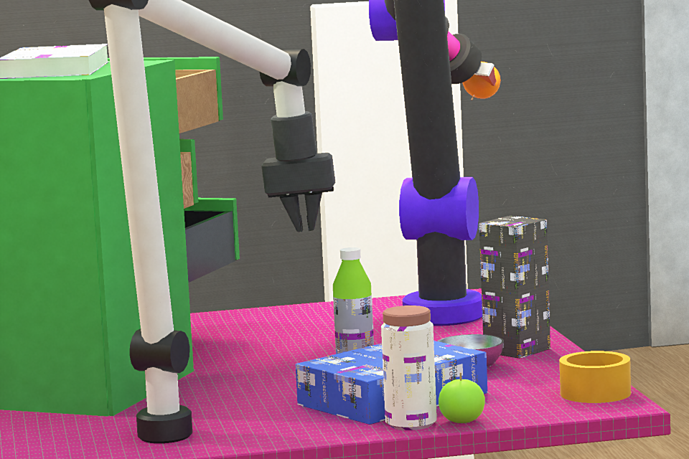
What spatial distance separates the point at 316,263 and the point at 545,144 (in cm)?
70.2

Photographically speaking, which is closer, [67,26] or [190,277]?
[190,277]

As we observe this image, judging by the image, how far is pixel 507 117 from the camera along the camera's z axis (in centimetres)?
547.2

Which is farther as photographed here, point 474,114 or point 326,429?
point 474,114

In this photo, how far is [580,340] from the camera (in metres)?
5.632

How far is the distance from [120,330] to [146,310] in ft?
0.633

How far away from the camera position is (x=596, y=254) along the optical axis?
560.6cm

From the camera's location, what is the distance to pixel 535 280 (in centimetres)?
299.5

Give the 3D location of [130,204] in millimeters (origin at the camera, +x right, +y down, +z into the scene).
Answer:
(-268, -32, 2573)

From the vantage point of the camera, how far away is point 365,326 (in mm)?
2981

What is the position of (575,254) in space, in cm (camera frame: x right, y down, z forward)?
(63.0, 6.7, 558.9)

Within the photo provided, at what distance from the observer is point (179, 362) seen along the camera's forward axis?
8.623ft

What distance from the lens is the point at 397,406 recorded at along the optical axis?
103.47 inches

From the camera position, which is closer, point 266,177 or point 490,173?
point 266,177

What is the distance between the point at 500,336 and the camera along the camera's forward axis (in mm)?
3005

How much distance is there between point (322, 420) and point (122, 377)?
29.4 centimetres

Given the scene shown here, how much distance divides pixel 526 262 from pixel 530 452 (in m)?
1.814

